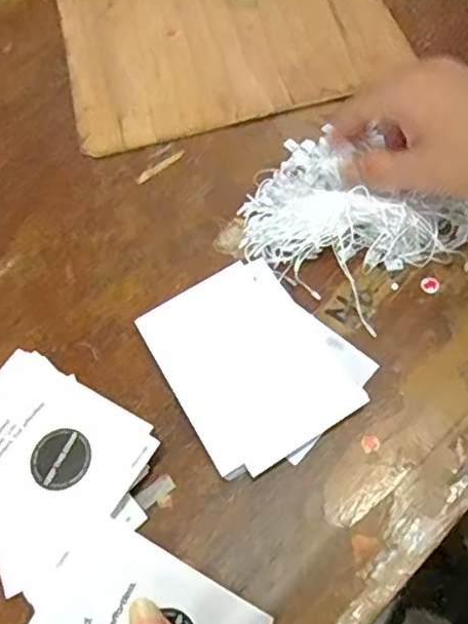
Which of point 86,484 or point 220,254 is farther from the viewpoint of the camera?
point 220,254

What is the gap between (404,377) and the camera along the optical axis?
0.330m

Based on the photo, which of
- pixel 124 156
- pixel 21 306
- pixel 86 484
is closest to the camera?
pixel 86 484

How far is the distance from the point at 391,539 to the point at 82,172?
29.2 cm

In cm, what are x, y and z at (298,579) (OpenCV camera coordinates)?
(3.0, 12.3, 29.4)

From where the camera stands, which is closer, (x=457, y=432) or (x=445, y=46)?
(x=457, y=432)

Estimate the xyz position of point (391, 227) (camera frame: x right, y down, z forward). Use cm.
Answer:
(8.8, -4.8, 34.3)

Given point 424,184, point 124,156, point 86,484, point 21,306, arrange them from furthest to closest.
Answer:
point 124,156
point 21,306
point 424,184
point 86,484

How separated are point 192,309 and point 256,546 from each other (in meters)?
0.127

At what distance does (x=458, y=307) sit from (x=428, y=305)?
0.016m

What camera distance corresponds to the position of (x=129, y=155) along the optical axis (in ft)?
1.370

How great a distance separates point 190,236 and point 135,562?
0.670ft

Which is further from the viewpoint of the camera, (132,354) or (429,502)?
(132,354)

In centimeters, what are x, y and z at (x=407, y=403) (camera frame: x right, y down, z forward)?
(9.0, 4.7, 32.3)

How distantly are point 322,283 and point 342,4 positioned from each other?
0.252m

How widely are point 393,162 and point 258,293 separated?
10.5cm

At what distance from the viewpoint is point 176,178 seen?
0.405 metres

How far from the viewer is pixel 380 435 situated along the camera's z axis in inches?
12.52

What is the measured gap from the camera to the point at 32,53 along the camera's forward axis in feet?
1.531

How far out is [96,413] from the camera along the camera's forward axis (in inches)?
12.50

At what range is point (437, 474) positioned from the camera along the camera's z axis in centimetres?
30.7

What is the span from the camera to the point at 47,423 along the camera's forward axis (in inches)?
12.44

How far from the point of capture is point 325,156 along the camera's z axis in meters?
0.384
